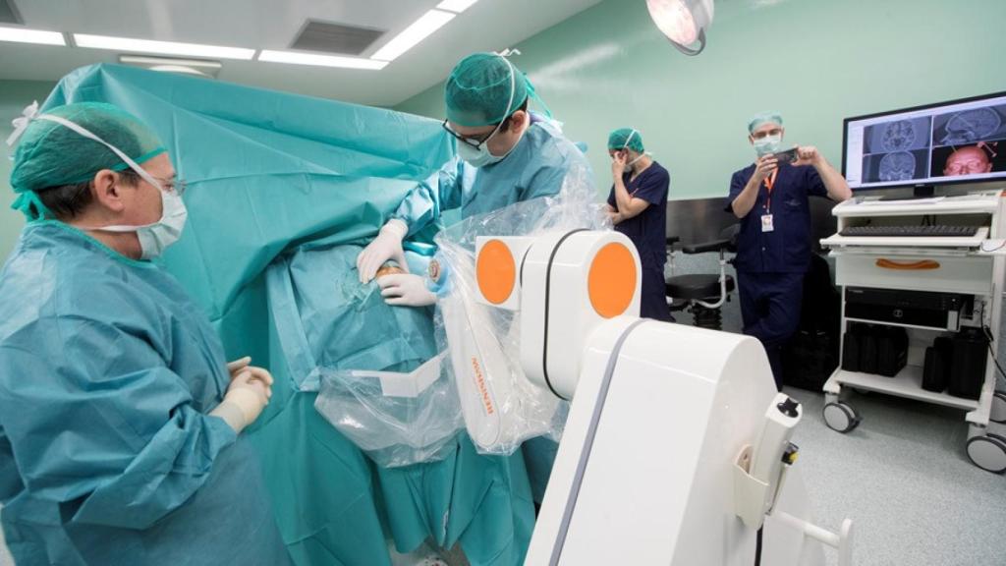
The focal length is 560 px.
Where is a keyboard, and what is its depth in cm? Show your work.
Location: (911, 231)
Edges: (839, 232), (977, 231)
Size in the image = √((977 − 839)² + (232 − 231)²) = 138 px
Physical size ≈ 47.0 cm
Depth = focal length × physical size / size in the image = 560 × 47.0 / 138 = 190.7 cm
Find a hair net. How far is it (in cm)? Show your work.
Location: (75, 150)
Edges: (14, 164), (149, 128)
Size in the image = √((149 − 14)² + (164 − 128)²) = 140 px
Physical size ≈ 22.0 cm
Depth = focal length × physical size / size in the image = 560 × 22.0 / 140 = 88.0 cm
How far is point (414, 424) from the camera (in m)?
1.174
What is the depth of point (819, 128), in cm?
260.4
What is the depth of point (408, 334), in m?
1.199
